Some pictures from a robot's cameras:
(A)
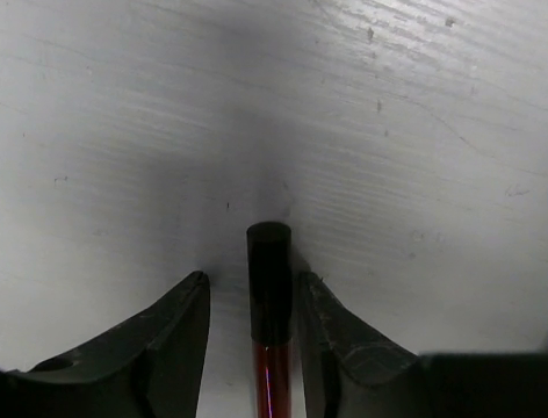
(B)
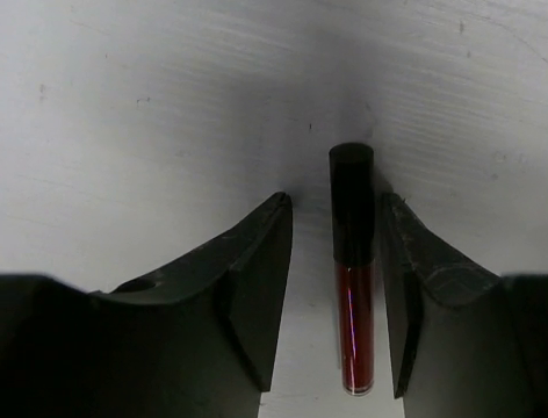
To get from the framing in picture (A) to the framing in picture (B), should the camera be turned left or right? left
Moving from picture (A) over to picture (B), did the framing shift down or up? down
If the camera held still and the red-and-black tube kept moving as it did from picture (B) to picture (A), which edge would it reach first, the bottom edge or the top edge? the bottom edge
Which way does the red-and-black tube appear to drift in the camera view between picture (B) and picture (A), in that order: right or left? left
